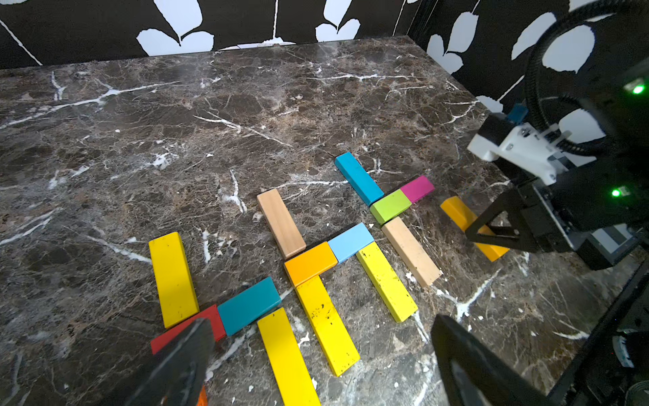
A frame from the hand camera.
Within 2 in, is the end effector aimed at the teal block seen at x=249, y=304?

no

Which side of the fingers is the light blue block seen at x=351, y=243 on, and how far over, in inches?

right 1.7 in

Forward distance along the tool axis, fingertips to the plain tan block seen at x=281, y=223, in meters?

0.186 m

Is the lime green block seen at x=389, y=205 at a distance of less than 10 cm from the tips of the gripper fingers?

no

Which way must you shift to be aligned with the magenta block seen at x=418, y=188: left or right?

right

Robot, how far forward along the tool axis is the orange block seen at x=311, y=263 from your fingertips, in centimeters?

14.8 cm

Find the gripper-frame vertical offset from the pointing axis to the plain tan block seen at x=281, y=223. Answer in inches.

down 2.9 in

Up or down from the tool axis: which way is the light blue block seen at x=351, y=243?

down

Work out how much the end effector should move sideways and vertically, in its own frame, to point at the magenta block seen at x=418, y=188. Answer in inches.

right 6.4 in / down 2.6 in

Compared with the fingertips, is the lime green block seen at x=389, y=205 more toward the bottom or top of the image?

top

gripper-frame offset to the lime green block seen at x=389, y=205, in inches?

right 4.2 in / down 3.0 in / forward 9.3 in

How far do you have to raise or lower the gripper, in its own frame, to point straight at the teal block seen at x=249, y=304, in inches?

down 4.5 in

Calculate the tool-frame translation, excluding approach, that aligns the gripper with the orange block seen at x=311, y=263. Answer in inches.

left 0.4 in / down 4.0 in

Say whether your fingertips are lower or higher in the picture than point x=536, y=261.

lower

